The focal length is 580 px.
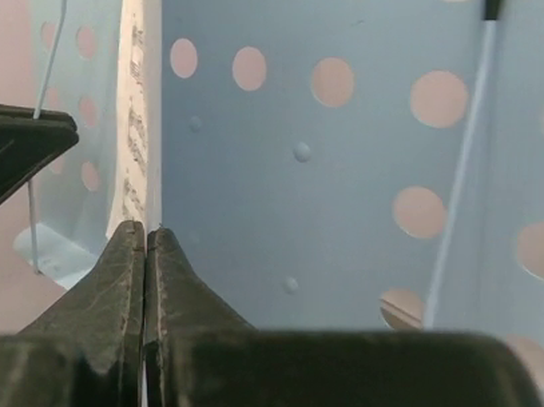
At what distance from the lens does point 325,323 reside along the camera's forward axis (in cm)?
27.1

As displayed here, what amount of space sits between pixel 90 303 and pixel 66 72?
1.044ft

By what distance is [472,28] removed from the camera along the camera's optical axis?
0.660 feet

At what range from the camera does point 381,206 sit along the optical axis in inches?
9.40

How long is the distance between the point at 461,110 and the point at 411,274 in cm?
6.6

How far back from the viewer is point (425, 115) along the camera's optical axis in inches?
8.59

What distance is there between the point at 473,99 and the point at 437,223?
47 mm

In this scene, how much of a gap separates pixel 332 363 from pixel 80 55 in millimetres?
357

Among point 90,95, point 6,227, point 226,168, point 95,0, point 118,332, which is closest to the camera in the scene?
point 118,332

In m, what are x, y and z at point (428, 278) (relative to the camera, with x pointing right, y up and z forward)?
(0.057, -0.028, 0.233)

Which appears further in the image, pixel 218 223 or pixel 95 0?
pixel 95 0

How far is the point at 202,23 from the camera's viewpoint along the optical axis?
0.279 meters

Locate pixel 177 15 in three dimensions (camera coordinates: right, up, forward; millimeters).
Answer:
(-48, 97, 289)

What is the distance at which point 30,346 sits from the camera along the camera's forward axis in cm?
3.2

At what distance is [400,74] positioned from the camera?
221 mm

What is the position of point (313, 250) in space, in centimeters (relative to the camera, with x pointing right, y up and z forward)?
(1.7, -2.0, 26.6)

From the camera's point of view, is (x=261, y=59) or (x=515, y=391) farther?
(x=261, y=59)

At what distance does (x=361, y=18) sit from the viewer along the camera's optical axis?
0.225 meters

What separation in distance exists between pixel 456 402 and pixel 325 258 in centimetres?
22.8

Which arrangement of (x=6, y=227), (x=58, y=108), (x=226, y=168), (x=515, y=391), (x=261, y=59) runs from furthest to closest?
(x=6, y=227) > (x=58, y=108) > (x=226, y=168) > (x=261, y=59) > (x=515, y=391)

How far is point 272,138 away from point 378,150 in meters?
0.053

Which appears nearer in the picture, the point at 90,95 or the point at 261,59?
the point at 261,59

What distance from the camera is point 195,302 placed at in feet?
0.305
